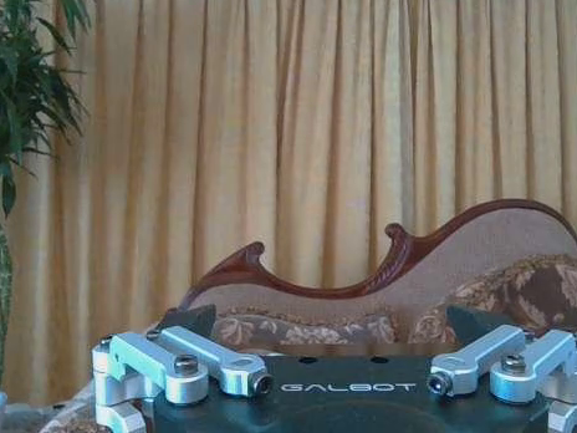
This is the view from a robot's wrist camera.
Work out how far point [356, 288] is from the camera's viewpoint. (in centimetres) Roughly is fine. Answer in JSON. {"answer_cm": 197}
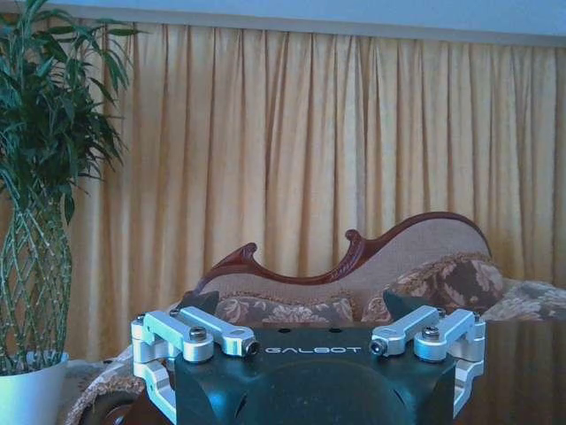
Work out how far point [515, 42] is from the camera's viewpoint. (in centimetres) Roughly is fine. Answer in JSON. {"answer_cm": 258}
